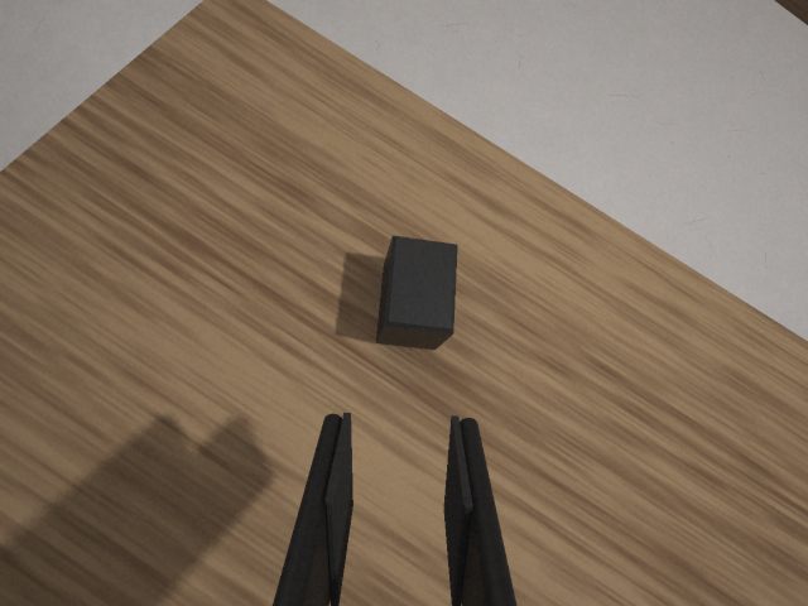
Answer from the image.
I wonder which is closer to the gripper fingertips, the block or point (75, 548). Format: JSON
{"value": "block"}

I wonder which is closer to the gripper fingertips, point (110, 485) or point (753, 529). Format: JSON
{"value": "point (110, 485)"}

